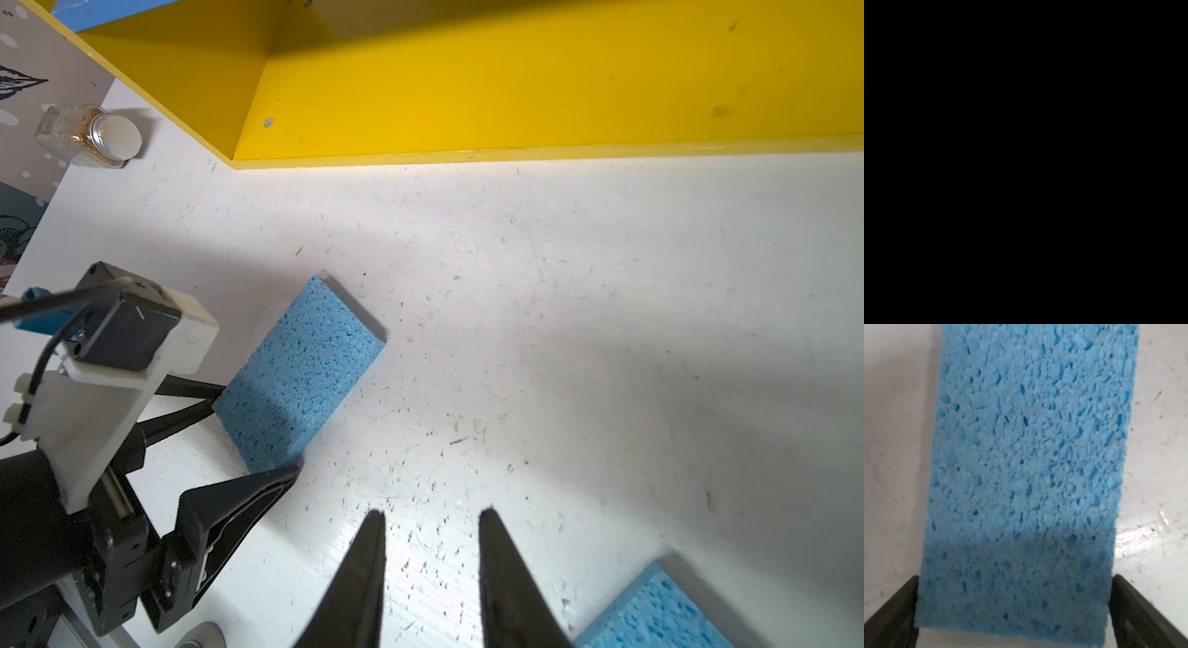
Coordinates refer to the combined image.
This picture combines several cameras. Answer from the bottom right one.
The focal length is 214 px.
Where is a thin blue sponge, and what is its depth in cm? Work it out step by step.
Location: (1027, 462)
Opposite edges: (931, 463), (1121, 485)
Apparent span = sqrt((1121 - 931)**2 + (485 - 463)**2) = 191 px
Real span ~ 7.2 cm
Distance = focal length * real span / apparent span = 214 * 7.2 / 191 = 8.1 cm
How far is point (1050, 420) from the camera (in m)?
0.081
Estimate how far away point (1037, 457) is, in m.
0.081
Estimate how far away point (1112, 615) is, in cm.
9.0
